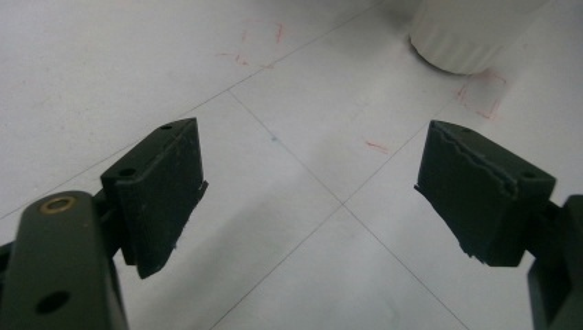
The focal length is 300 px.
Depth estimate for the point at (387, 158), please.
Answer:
17 centimetres
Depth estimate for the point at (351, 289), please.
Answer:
13 centimetres
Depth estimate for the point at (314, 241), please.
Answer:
14 centimetres
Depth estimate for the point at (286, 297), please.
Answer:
13 centimetres
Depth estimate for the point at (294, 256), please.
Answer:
13 centimetres
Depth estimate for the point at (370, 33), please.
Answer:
21 centimetres
